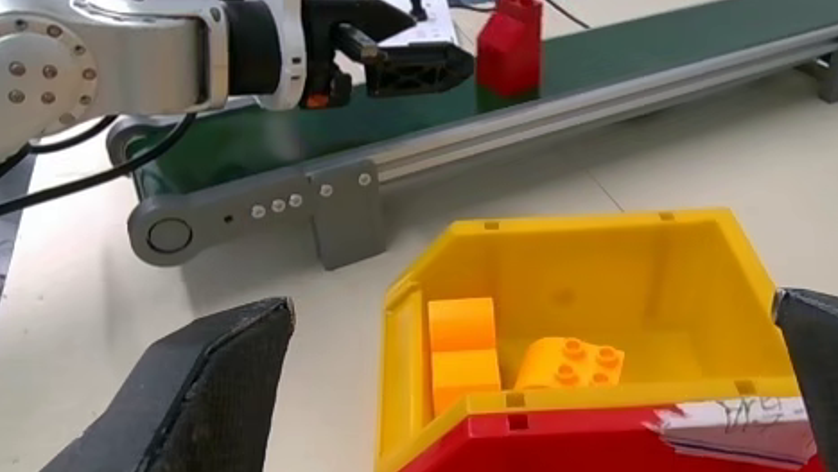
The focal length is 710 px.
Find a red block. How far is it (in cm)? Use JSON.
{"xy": [512, 36], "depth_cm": 45.3}
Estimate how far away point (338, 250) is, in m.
0.43
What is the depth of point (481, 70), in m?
0.48
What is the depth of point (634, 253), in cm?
35.5
